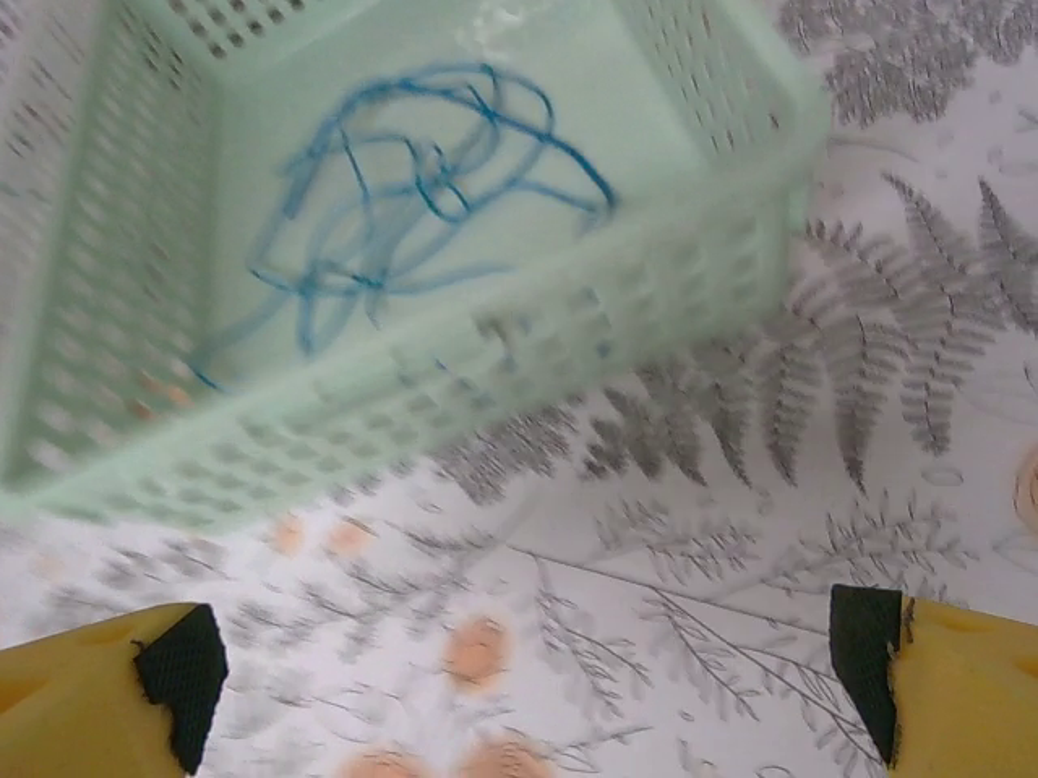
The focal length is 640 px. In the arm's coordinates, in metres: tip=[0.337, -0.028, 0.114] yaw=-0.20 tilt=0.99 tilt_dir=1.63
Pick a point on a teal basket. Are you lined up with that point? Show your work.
Teal basket: pixel (156, 112)
Going straight down, the gripper lands at: (660, 678)
Gap right in the image ≈ -0.222 m
Gap up in the image ≈ 0.276 m
Image right, in the arm's axes = (cos(yaw), sin(yaw)) = (cos(-0.20), sin(-0.20)) = (0.980, -0.199)
Image up, in the arm's axes = (-sin(yaw), cos(yaw)) = (0.199, 0.980)
Move = gap right × image right + gap up × image up = -0.222 × (0.980, -0.199) + 0.276 × (0.199, 0.980) = (-0.163, 0.315) m
Goal = tip + move = (0.337, -0.028) + (-0.163, 0.315) = (0.174, 0.287) m
Length of the move = √((-0.163)² + 0.315²) = 0.355 m
Lined up (within 0.02 m)? 0.355 ≥ 0.02, so no
